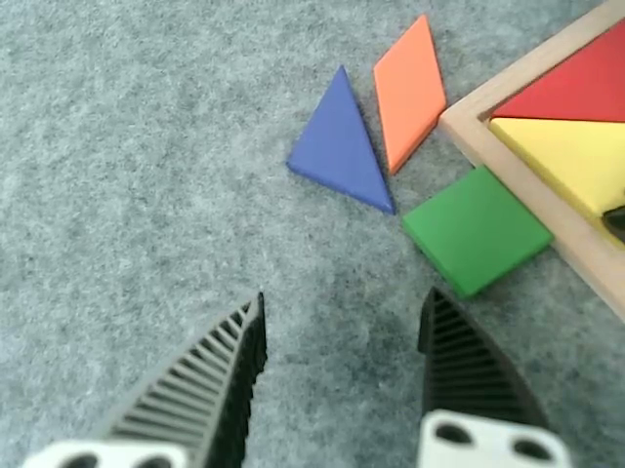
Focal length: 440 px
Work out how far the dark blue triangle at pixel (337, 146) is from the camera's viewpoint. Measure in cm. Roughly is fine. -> About 17 centimetres.
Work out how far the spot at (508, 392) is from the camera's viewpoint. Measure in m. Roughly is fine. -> About 0.09 metres.
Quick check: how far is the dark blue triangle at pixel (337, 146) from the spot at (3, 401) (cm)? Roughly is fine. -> About 16 centimetres.
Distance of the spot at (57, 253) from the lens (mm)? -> About 190 millimetres.
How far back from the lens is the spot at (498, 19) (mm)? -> About 189 millimetres.
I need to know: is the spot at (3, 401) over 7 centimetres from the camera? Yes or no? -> Yes.
